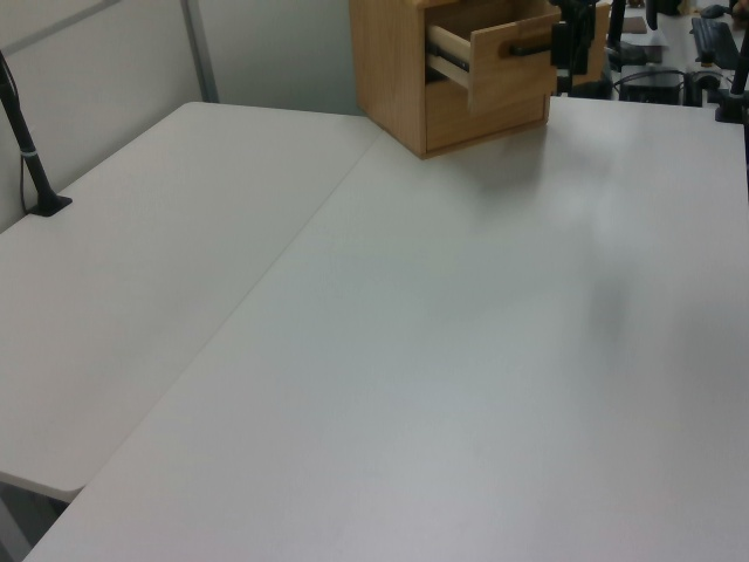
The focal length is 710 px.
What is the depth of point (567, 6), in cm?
98.6
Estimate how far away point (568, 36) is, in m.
0.976
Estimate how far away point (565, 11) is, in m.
0.990
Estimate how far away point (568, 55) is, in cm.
98.8
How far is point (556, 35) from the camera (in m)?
0.982
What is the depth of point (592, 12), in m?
1.064
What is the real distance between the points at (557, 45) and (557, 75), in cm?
5.1
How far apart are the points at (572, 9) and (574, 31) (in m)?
0.029
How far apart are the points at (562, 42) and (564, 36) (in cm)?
0.8
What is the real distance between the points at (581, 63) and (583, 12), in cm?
9.2
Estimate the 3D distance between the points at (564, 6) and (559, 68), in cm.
8.3
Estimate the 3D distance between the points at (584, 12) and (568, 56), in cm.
9.1
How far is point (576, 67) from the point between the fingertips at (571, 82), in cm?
4.2
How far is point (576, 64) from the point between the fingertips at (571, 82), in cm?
4.3
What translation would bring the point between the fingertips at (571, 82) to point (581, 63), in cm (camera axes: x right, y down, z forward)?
2.0, -3.4, 1.9
